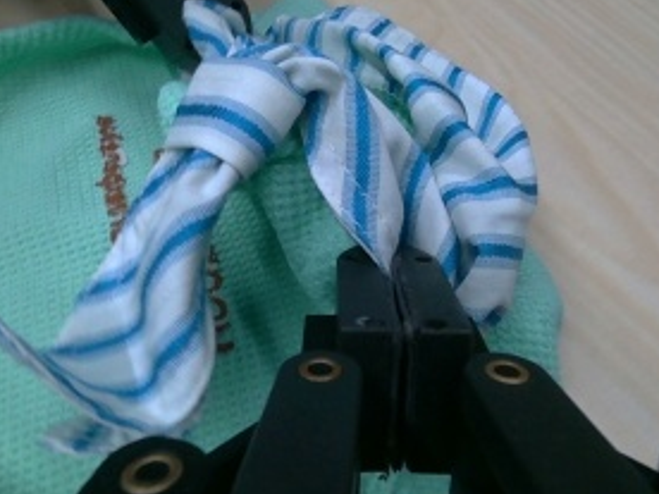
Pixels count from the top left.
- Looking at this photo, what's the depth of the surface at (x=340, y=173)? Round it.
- 10 cm.
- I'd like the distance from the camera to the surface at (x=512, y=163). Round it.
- 12 cm.
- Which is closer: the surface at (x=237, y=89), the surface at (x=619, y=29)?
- The surface at (x=237, y=89).
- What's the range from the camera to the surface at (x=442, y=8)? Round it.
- 20 cm.
